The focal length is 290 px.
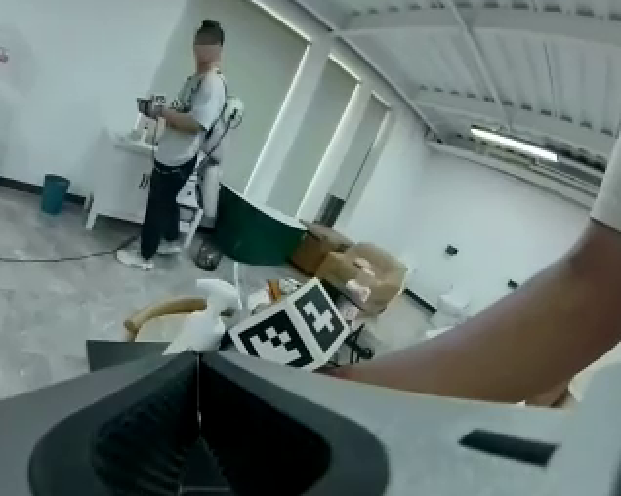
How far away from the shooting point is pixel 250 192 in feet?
10.896

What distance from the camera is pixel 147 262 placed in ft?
6.064

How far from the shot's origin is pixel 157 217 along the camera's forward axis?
1.718m

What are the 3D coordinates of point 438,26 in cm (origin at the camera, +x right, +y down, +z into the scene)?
(119.3, -171.5, 214.7)

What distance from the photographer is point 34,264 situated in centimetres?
116.7

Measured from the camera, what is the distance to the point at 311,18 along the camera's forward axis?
2.788 meters

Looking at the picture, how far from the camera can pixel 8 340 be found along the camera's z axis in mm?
757

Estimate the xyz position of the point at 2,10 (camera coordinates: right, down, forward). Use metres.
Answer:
(-2.042, -1.766, 0.913)

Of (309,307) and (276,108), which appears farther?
(276,108)

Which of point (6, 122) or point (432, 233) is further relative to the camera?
point (432, 233)

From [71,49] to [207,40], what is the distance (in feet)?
4.255

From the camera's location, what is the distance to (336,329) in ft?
0.976

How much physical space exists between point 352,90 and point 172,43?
2.437m

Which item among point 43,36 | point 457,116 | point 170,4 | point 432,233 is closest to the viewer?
point 43,36

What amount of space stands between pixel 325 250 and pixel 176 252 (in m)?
1.670

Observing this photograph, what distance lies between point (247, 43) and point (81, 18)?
159.1 centimetres

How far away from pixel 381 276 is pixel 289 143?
1.713 m

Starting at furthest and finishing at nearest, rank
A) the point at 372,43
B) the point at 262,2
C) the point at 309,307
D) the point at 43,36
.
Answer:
1. the point at 372,43
2. the point at 262,2
3. the point at 43,36
4. the point at 309,307

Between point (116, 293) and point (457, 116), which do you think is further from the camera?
point (457, 116)

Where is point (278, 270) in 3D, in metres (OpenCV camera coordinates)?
(-0.333, 0.242, 3.207)

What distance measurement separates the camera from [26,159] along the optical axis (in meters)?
1.549

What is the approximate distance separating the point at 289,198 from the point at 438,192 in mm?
2683

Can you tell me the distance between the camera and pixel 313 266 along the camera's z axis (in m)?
3.415
